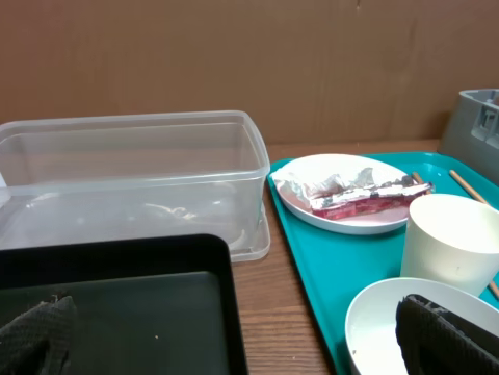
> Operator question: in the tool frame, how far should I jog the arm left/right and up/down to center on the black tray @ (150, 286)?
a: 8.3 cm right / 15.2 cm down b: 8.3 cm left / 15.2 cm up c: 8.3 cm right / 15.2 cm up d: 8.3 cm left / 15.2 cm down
d: 8.3 cm left / 15.2 cm down
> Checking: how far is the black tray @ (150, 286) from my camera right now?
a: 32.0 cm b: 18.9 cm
a: 32.0 cm
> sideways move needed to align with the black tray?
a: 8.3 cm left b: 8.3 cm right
a: 8.3 cm left
